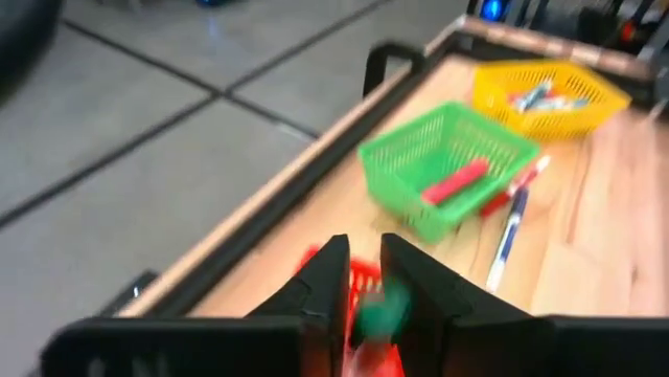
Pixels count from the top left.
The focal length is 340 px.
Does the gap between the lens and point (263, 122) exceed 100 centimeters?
yes
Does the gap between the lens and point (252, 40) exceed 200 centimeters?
yes
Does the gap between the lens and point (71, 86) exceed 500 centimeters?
no
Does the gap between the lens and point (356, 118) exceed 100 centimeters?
no
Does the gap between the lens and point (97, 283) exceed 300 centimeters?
no
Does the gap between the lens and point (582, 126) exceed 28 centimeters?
yes
